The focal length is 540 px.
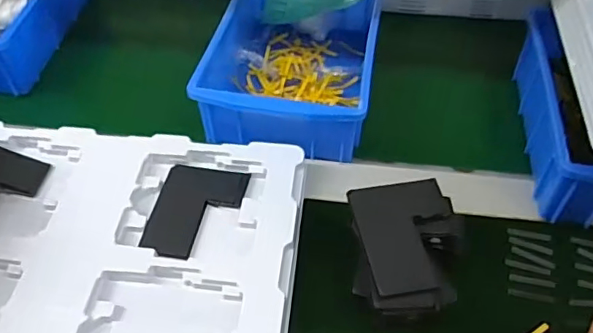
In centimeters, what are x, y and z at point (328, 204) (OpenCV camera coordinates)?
(2.4, 2.9, 40.0)

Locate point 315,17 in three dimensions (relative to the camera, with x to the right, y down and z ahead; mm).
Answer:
(18, -144, 518)

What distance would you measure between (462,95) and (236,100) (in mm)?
368

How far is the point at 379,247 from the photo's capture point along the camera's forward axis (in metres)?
0.317

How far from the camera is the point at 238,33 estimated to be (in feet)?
1.630

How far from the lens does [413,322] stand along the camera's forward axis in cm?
33.6

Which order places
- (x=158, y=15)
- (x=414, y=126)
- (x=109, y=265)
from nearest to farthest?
(x=109, y=265) < (x=158, y=15) < (x=414, y=126)

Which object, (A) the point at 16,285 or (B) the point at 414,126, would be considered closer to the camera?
(A) the point at 16,285

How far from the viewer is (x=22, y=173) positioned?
39.5 cm

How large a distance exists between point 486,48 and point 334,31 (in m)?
0.225

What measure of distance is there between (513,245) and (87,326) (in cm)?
28.7

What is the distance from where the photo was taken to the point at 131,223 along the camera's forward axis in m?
0.366

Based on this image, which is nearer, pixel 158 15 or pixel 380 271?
pixel 380 271

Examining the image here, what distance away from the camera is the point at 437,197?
34.3 centimetres

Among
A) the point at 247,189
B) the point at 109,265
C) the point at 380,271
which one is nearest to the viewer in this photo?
the point at 380,271

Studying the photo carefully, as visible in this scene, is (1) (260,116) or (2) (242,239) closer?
(2) (242,239)

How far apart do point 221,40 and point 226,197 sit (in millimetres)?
144

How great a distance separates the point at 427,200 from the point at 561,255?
0.116 metres

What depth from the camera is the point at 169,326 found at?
323 millimetres

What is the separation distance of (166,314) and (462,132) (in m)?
0.445

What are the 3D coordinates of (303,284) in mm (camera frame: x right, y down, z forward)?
(5, 78, 354)

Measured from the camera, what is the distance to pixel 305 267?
1.190 ft

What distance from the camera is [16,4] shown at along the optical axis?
0.475 meters
